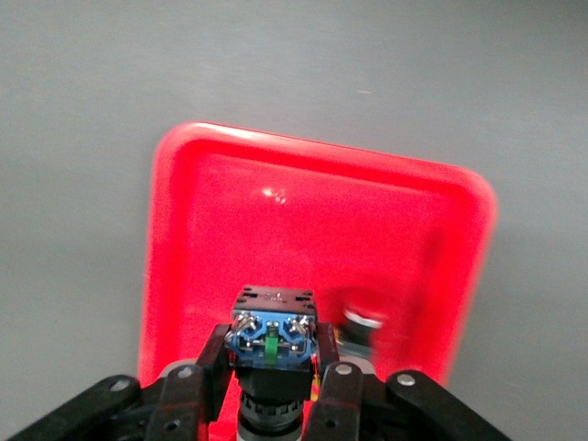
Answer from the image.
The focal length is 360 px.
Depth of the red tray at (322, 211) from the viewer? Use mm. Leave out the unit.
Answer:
305
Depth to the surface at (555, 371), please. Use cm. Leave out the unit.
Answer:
33.1
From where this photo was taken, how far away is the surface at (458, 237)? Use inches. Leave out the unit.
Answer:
11.2
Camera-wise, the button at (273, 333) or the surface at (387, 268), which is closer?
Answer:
button at (273, 333)
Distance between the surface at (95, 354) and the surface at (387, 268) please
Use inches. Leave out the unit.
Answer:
11.5
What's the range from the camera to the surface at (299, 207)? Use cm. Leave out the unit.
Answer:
30.5
